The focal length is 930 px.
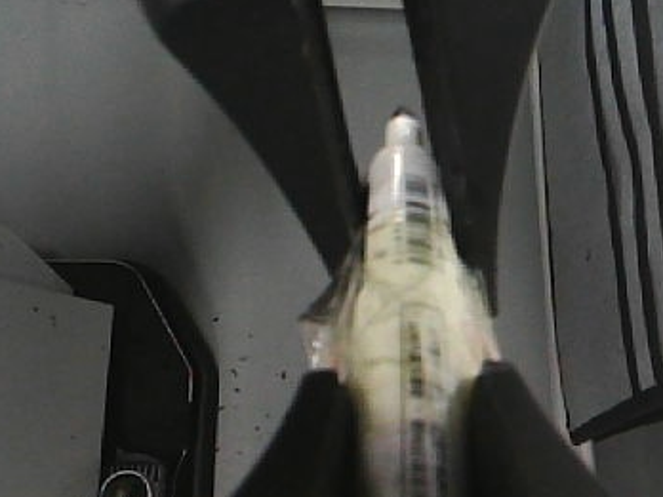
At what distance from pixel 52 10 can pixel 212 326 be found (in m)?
0.519

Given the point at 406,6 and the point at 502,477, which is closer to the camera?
the point at 502,477

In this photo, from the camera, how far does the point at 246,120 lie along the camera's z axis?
0.439ft

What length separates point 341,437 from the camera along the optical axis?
97mm

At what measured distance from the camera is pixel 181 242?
1.240 meters

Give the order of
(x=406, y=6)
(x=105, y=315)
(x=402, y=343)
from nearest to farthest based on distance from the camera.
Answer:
(x=402, y=343) < (x=406, y=6) < (x=105, y=315)

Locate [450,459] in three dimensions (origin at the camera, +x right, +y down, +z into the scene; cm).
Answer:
(1.2, 2.1, 9.6)

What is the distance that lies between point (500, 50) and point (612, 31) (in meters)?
0.477

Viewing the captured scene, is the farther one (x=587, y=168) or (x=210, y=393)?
(x=210, y=393)

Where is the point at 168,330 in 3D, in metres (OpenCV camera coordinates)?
(-0.181, 0.091, 1.077)

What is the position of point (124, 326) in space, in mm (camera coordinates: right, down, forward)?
(-226, 85, 1066)

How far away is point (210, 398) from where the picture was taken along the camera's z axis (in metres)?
1.128

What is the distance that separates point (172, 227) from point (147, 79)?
0.223 meters

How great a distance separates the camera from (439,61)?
13.3 cm

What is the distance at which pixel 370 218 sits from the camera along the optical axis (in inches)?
5.41

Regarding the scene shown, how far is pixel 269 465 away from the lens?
0.300ft

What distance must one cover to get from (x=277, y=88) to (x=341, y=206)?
0.89 inches

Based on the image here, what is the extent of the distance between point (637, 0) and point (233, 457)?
0.791 metres

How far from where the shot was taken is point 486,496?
0.092 metres

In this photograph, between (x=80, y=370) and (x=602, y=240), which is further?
(x=80, y=370)

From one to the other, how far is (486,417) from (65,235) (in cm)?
120.2

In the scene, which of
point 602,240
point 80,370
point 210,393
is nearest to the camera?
point 602,240

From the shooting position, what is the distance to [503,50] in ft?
0.429
